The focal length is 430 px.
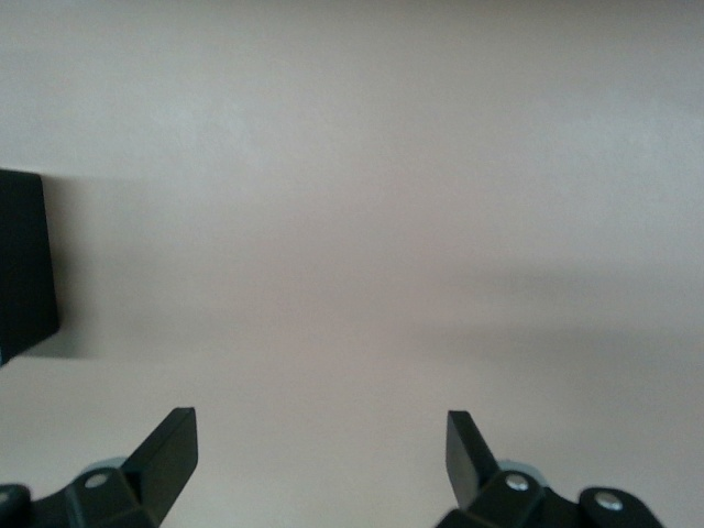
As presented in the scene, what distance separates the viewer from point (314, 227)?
54.4 cm

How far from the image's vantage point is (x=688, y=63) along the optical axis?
0.47 metres

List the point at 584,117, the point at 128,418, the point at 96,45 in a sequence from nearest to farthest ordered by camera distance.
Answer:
1. the point at 584,117
2. the point at 96,45
3. the point at 128,418

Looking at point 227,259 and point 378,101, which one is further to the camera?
point 227,259

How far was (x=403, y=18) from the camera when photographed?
492 millimetres

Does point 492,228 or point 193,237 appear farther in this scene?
point 193,237

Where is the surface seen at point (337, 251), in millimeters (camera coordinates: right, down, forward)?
(-23, -18, 547)

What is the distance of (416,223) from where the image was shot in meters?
0.53

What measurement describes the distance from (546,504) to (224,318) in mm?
526

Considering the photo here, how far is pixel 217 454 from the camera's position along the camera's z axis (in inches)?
24.26

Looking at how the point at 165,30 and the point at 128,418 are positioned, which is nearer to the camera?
the point at 165,30

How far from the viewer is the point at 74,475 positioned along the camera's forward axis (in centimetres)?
64.4

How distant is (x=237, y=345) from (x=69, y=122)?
1.193ft

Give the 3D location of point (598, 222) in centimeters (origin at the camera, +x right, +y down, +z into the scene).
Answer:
(29.7, -5.2, 51.4)

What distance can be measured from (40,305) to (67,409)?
172mm

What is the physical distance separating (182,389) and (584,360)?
54.8cm

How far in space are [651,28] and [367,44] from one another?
12.50 inches

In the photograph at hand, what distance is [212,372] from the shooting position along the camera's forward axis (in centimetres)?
59.3

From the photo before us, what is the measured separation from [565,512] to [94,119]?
25.11 inches

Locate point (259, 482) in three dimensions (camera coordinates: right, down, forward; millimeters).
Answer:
(-140, 317, 618)

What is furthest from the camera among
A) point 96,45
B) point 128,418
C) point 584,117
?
point 128,418

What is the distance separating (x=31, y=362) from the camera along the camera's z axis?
61.5 centimetres

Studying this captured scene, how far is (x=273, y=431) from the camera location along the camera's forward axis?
0.60 meters
